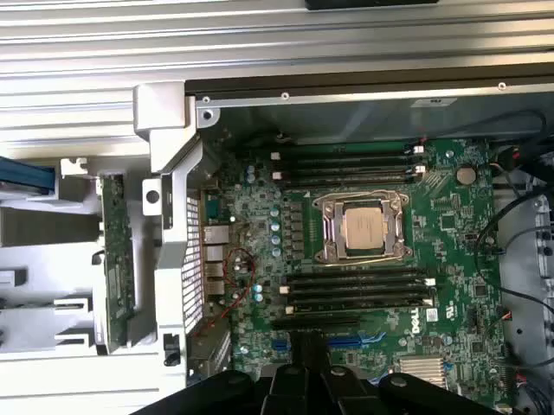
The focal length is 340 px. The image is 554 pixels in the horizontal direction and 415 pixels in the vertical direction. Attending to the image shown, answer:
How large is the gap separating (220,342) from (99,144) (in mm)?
262

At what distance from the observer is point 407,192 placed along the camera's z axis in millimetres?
361

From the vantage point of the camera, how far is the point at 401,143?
360 millimetres

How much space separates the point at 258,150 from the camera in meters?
0.363

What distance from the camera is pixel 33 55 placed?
0.393m

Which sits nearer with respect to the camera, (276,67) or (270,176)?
(270,176)

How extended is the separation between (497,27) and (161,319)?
467mm

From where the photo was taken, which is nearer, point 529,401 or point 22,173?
point 22,173

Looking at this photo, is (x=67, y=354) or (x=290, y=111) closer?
(x=290, y=111)

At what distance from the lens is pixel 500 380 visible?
13.78 inches

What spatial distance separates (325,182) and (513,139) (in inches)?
8.35

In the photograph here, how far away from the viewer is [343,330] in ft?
1.162

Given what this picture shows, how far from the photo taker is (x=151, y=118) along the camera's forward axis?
8.41 inches

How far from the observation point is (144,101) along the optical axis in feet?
0.704

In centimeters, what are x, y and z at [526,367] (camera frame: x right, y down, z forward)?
(25.2, 15.7, 33.9)

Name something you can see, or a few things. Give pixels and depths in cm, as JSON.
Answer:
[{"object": "perforated metal case wall", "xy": [177, 251], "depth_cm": 21.8}, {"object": "gpu", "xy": [115, 260], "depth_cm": 31.1}, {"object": "green motherboard", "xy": [451, 216], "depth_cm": 35.9}]

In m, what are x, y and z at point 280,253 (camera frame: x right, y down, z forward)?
(0.004, 0.044, 0.354)

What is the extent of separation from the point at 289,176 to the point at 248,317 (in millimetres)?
154
